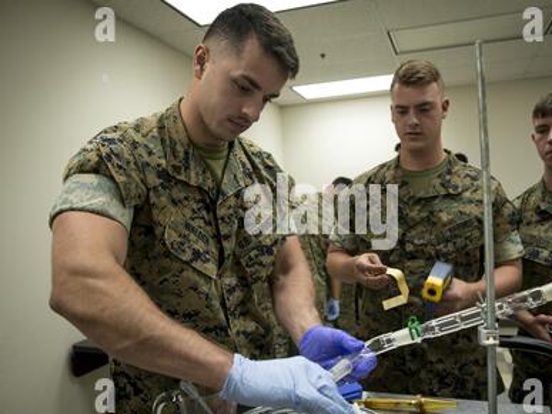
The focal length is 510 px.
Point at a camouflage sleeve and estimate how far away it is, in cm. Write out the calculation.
Location: (92, 199)
Endpoints: (60, 193), (133, 209)
Span in the image = √((133 - 60)² + (209 - 193)²) = 75 px
Real span ≈ 12.0 cm
Depth = focal length × real span / span in the image = 510 × 12.0 / 75 = 81.6 cm
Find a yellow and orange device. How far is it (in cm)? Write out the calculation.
Location: (437, 281)
Endpoints: (427, 300), (447, 263)
Span in the image = √((447 - 427)² + (300 - 263)²) = 42 px
Real span ≈ 9.0 cm
Depth = focal length × real span / span in the image = 510 × 9.0 / 42 = 109.3 cm
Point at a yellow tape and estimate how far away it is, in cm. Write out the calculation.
Location: (401, 289)
Endpoints: (394, 307), (400, 270)
Span in the image = √((400 - 394)² + (307 - 270)²) = 37 px
Real span ≈ 8.3 cm
Depth = focal length × real span / span in the image = 510 × 8.3 / 37 = 114.4 cm
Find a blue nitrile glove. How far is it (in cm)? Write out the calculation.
Location: (287, 387)
Endpoints: (228, 374), (351, 407)
Span in the image = √((351 - 228)² + (407 - 374)²) = 127 px
Real span ≈ 19.6 cm
Depth = focal length × real span / span in the image = 510 × 19.6 / 127 = 78.7 cm
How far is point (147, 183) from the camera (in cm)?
91.4
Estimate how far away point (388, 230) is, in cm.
135.6
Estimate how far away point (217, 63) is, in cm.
96.9
